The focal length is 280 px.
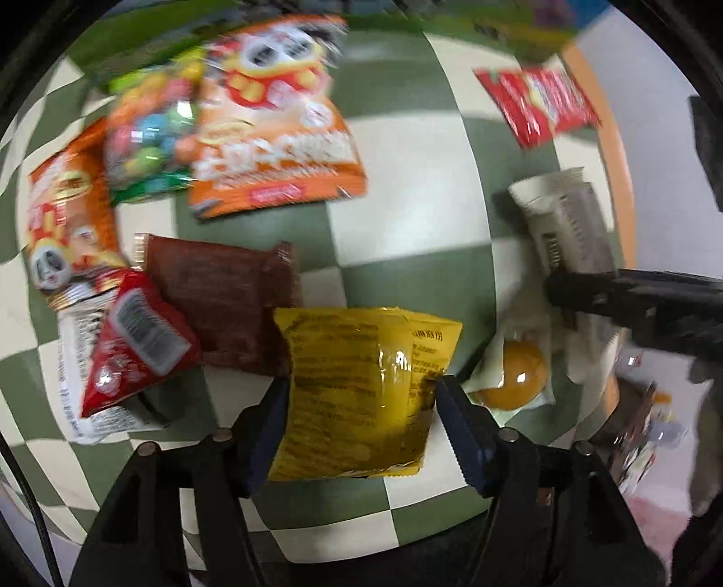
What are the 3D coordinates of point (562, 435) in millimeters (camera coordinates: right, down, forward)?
(153, 104, 160)

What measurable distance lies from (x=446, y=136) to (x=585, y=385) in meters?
0.202

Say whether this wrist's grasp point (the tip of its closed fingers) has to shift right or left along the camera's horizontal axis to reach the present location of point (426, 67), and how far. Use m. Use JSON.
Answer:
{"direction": "right", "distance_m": 0.038}

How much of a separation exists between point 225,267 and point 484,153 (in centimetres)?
15.2

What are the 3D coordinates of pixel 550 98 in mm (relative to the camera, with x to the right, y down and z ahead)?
(142, -158, 136)

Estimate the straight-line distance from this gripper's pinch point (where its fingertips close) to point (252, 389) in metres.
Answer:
0.059

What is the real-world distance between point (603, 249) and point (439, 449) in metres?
0.156

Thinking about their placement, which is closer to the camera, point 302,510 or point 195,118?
point 195,118

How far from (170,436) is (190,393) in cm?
3.7

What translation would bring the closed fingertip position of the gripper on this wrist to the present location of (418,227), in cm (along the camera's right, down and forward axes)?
(2.5, -7.1, 0.1)

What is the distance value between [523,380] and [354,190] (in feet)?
0.429

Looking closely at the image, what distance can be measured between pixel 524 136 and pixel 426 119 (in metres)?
0.072

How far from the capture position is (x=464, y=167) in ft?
0.439

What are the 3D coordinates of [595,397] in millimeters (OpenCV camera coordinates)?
(189, 79, 162)

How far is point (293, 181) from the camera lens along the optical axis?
12.0 centimetres

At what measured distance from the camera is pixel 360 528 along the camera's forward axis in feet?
0.470

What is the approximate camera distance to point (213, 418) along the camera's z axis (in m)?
0.126

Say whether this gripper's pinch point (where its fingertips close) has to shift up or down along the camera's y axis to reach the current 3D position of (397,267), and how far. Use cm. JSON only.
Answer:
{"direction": "up", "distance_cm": 5.1}

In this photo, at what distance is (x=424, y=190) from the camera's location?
0.428 ft

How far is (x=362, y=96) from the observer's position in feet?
0.399

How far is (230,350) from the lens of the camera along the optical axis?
11.9cm

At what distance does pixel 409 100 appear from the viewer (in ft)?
0.416

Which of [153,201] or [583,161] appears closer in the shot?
[153,201]

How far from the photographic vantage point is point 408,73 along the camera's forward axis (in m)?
0.126

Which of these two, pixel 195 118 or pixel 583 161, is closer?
pixel 195 118
